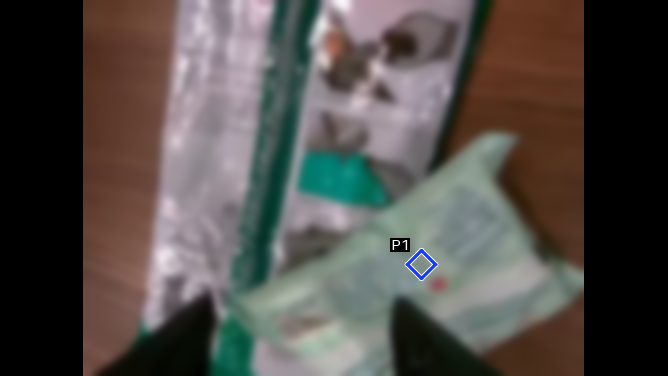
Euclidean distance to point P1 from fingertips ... 5 cm
